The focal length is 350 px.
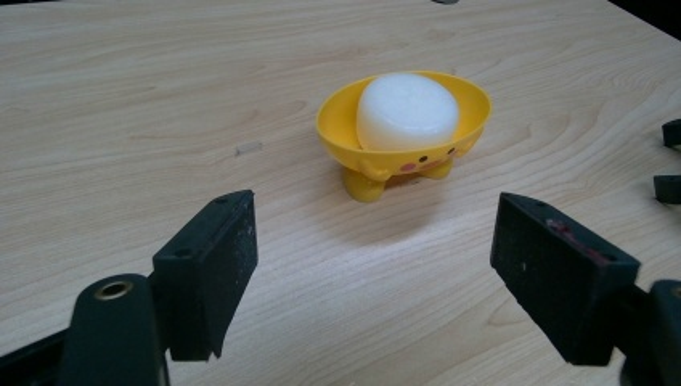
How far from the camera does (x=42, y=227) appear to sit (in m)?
0.213

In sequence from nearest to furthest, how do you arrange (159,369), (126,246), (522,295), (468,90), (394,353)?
1. (159,369)
2. (522,295)
3. (394,353)
4. (126,246)
5. (468,90)

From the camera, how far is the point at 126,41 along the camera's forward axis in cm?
33.7

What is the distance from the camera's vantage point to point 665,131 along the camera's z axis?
311 mm

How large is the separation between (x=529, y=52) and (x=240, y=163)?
0.354 meters

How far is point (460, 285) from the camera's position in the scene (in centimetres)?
21.6

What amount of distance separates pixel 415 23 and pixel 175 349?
43.4 cm

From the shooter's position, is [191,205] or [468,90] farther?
[468,90]

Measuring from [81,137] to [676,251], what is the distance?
1.453 feet

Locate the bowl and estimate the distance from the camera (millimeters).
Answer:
(378, 158), 205 millimeters

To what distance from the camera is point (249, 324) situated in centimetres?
19.1

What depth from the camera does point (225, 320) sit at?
77mm

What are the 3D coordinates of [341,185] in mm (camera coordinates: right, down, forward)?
(2, -5, 255)

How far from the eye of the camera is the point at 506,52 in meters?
0.392

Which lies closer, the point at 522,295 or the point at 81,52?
the point at 522,295

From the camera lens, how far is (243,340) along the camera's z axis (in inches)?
7.31

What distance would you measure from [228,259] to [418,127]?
6.25 inches

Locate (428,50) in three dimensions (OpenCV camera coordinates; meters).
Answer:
(0.097, -0.154, 0.378)
